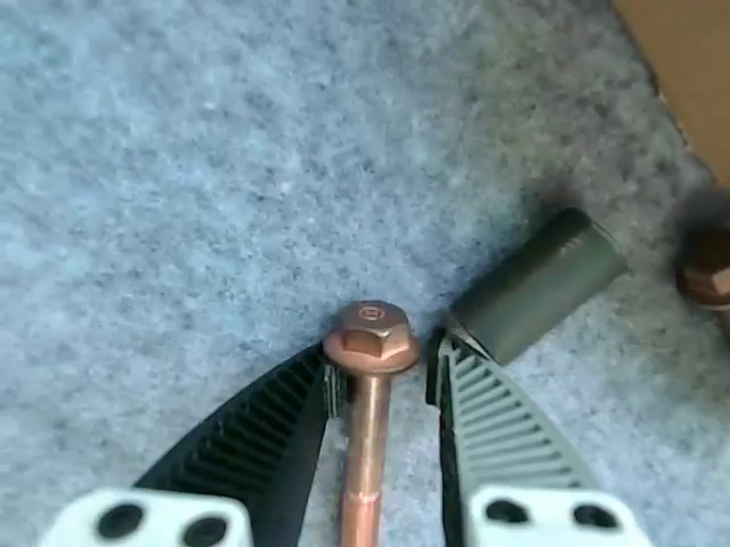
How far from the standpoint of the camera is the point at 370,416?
11.3cm

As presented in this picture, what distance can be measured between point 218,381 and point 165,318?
1.8cm

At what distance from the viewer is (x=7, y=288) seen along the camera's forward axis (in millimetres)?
100

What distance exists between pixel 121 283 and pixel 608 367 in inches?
4.42

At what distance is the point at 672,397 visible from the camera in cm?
13.1

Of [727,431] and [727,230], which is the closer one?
[727,230]

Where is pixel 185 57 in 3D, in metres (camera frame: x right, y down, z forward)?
(-0.032, -0.038, 0.092)

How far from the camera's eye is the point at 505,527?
7.1cm

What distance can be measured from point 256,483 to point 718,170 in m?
0.113

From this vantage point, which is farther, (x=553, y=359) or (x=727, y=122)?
(x=553, y=359)

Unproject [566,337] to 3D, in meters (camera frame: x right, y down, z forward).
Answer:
(0.048, 0.015, 0.122)

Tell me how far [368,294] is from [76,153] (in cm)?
6.2

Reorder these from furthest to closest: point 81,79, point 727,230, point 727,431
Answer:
point 727,431
point 727,230
point 81,79

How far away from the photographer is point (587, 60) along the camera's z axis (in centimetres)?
10.3

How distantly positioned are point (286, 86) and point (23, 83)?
45mm

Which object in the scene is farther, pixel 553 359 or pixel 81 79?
pixel 553 359

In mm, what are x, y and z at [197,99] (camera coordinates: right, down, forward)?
(-30, -32, 94)

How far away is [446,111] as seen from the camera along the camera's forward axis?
10.1 cm

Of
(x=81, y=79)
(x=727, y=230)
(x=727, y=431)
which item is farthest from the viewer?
(x=727, y=431)

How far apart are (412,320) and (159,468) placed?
5.8cm

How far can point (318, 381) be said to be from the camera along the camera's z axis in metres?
0.107

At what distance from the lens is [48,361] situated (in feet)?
0.346

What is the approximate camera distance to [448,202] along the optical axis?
107 millimetres
